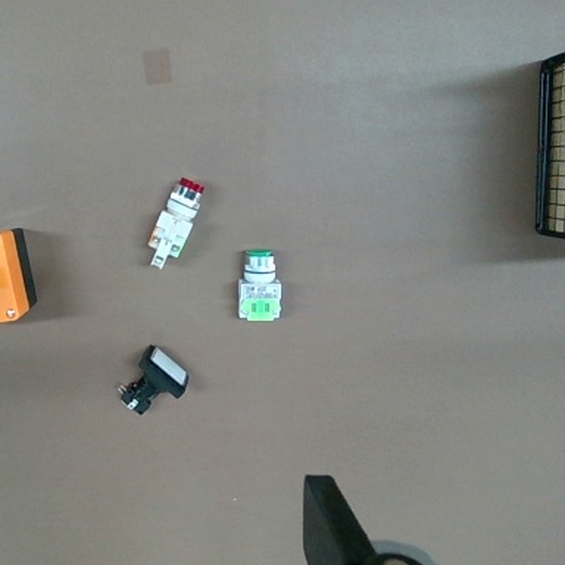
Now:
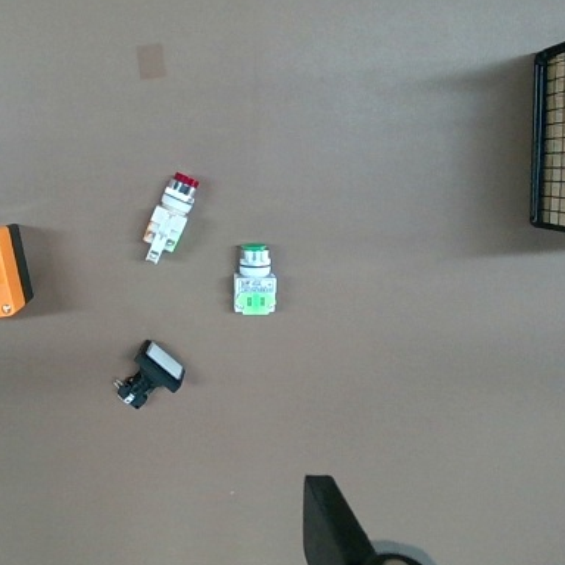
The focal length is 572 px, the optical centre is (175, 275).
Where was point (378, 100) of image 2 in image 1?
[384, 107]
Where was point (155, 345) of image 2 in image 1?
[159, 350]
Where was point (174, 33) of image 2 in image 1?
[180, 38]
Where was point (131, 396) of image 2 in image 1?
[135, 402]
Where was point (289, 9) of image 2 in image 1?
[295, 15]
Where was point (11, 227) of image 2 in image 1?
[15, 231]
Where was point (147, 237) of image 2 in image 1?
[152, 242]
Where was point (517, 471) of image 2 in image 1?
[521, 479]
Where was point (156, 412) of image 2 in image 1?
[160, 418]
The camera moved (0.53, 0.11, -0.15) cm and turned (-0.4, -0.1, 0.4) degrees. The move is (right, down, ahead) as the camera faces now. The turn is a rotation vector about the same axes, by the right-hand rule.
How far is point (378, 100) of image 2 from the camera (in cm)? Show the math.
In image 1: (384, 107)
Lens distortion: small
Without the rotation = (384, 107) rotated by (0.4, 0.1, -0.4) degrees = (384, 101)
Shift in x = 384 − 378 = 6 px, too small to triangulate
Estimated depth ≈ 51.5 cm
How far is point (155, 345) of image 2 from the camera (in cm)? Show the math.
In image 1: (159, 350)
Lens distortion: small
Without the rotation = (159, 350) rotated by (0.4, 0.1, -0.4) degrees = (161, 346)
Shift in x = 161 − 155 = 6 px, too small to triangulate
Estimated depth ≈ 55.4 cm
